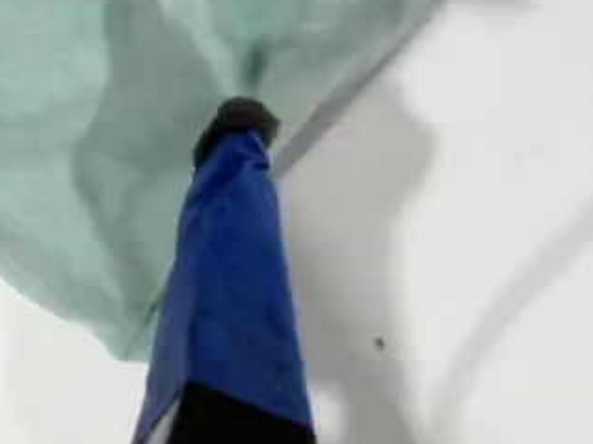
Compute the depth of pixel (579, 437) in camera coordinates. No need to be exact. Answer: approximately 0.26 m
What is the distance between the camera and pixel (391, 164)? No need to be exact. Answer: approximately 0.26 m
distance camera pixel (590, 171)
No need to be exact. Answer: approximately 0.25 m
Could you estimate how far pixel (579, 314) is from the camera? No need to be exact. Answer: approximately 0.26 m
